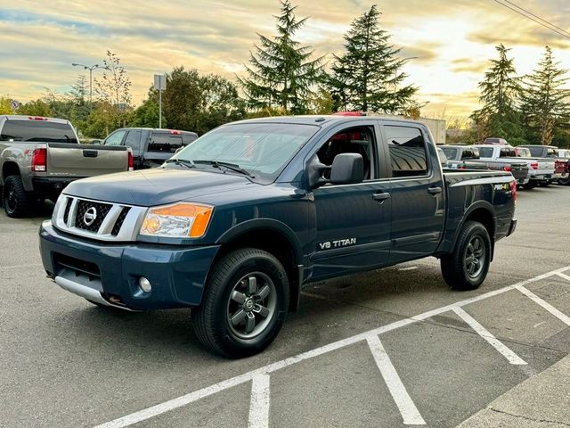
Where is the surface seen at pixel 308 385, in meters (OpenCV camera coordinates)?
(0.16, 1.13, 3.88)

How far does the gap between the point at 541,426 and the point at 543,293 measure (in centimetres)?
371

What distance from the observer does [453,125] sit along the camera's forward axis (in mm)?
77625

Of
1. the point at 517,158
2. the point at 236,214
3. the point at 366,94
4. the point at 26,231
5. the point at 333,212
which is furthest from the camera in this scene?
the point at 366,94

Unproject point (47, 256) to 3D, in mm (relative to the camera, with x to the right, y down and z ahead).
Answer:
(-1856, 331, 4594)

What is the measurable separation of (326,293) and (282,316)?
1.91 m

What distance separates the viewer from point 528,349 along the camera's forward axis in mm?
4734

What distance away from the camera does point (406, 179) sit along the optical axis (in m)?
5.72

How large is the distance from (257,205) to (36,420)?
1973mm

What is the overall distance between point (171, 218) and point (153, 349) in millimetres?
1143

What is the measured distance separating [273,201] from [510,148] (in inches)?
892

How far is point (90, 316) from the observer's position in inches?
206

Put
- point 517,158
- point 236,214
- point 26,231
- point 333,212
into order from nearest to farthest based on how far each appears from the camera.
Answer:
point 236,214 → point 333,212 → point 26,231 → point 517,158

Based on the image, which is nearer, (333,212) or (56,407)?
(56,407)

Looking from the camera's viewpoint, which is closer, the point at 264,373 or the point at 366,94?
the point at 264,373

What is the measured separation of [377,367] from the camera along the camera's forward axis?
13.9 feet

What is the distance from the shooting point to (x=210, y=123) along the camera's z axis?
56531 millimetres

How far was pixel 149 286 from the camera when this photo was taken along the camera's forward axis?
392cm

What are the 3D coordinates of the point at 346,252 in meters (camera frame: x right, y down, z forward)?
(0.53, 0.33, 5.05)

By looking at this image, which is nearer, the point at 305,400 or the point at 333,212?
the point at 305,400

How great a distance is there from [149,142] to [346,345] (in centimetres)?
1180

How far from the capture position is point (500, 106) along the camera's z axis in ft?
227

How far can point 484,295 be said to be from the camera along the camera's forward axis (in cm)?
653
